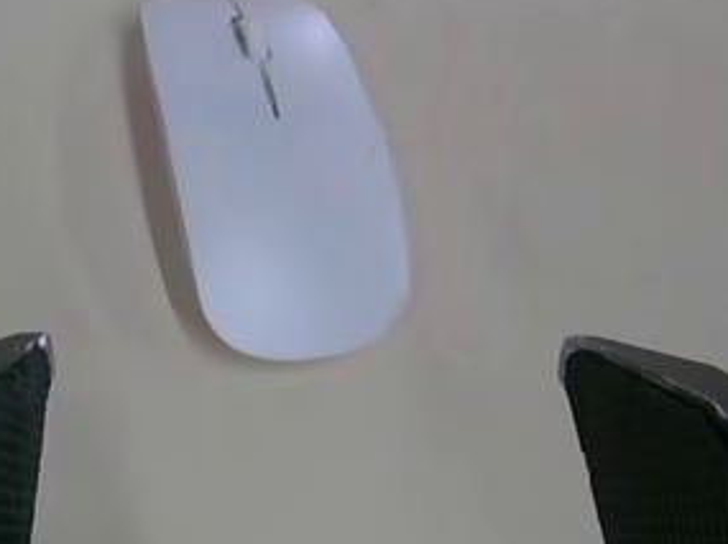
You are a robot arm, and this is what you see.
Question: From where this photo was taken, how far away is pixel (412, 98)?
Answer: 292 mm

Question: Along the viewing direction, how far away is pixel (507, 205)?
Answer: 283 mm

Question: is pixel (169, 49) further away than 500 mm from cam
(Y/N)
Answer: N

